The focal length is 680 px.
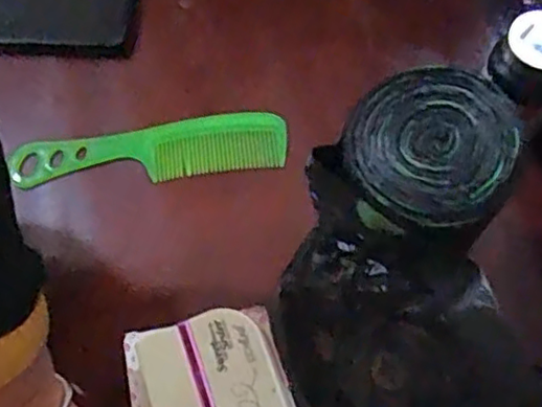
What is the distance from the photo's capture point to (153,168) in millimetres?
523

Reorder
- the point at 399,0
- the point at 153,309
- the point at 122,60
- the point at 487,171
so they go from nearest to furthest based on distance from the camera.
1. the point at 487,171
2. the point at 153,309
3. the point at 122,60
4. the point at 399,0

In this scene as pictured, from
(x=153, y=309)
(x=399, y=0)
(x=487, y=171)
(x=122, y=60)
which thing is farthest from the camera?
(x=399, y=0)

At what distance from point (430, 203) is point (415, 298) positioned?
6.3 cm

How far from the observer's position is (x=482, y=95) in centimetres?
37.3

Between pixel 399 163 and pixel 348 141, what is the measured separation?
29 mm

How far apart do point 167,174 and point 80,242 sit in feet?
0.270

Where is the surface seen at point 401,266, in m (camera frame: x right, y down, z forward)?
(0.074, 0.036, 0.381)

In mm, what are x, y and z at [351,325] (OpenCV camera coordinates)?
(48, 74, 405)

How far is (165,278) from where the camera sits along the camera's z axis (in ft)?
1.651

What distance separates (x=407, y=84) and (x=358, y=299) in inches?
5.05

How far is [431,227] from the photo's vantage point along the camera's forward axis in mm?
349

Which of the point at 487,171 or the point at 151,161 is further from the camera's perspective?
the point at 151,161

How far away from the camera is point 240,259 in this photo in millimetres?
507

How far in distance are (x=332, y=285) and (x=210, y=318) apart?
3.01 inches

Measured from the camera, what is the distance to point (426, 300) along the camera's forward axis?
1.242 ft

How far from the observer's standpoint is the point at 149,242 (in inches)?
20.11

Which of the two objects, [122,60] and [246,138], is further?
[122,60]

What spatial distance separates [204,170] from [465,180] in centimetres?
23.0

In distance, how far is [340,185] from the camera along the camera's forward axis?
361 mm

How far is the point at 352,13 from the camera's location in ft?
2.167

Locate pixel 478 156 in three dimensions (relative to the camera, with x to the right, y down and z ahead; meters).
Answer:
(0.110, -0.025, 0.357)
